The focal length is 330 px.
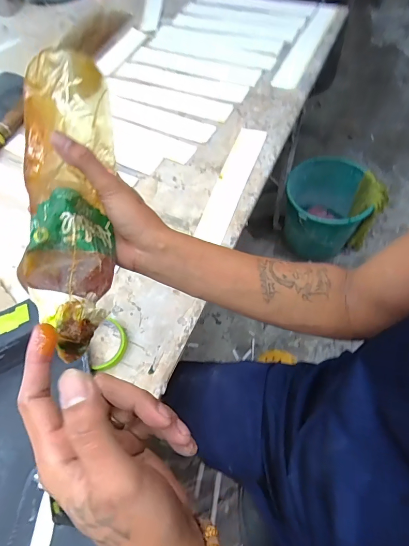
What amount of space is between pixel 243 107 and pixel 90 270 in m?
0.672

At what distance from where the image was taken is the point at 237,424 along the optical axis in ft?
1.591

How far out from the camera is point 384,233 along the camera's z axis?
1.278 m

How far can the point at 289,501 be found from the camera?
38.9 cm

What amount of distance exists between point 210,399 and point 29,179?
39.3 cm

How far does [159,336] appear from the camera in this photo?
553 millimetres

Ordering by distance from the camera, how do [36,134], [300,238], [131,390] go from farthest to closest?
[300,238] > [36,134] > [131,390]

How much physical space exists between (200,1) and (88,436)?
1.274 m

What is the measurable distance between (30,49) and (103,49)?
0.810ft

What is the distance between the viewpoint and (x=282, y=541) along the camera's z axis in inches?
15.60

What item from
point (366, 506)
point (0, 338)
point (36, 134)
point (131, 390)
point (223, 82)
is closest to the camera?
point (131, 390)

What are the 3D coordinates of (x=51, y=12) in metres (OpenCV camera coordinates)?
(-0.473, -0.802, 1.040)

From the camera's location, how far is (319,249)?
45.00 inches

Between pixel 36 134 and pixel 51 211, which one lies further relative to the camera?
pixel 36 134

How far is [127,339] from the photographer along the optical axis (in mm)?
555

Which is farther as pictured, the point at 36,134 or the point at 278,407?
the point at 278,407

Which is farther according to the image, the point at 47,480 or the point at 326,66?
the point at 326,66

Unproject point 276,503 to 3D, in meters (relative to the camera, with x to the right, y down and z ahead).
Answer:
(0.091, 0.293, 0.421)

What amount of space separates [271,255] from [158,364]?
0.868 m

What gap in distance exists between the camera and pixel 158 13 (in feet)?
3.432

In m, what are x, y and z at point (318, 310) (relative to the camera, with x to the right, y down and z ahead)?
(0.123, 0.040, 0.364)

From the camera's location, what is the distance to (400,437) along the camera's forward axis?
27.0cm

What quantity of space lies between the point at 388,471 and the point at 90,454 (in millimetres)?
242
